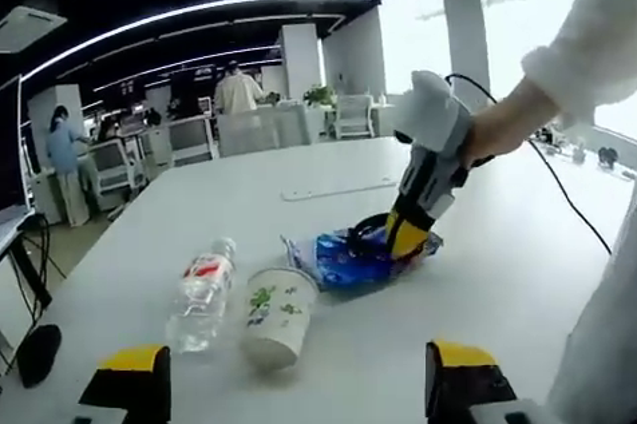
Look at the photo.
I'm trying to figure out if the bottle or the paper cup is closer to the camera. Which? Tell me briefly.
That would be the paper cup.
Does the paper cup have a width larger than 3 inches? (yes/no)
no
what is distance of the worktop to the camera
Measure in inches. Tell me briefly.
I'd say 11.2 inches.
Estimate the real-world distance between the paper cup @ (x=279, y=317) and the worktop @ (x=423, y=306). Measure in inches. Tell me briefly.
roughly 6.6 inches
